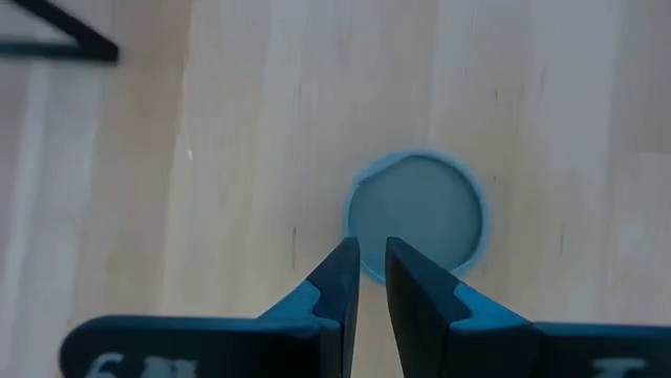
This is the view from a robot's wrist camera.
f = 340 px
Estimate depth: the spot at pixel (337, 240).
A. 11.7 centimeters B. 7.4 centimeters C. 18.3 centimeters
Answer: C. 18.3 centimeters
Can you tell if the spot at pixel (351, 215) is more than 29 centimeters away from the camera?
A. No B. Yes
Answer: A. No
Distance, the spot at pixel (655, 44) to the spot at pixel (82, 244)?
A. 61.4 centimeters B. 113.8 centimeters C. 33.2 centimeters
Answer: C. 33.2 centimeters
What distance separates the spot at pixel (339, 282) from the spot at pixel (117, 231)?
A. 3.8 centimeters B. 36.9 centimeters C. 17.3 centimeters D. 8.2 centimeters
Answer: C. 17.3 centimeters
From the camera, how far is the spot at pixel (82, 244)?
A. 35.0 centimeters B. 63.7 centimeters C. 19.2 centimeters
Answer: C. 19.2 centimeters
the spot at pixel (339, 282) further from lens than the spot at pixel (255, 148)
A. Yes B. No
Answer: B. No
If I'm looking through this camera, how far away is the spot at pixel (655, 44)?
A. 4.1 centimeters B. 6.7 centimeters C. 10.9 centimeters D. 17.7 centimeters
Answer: D. 17.7 centimeters
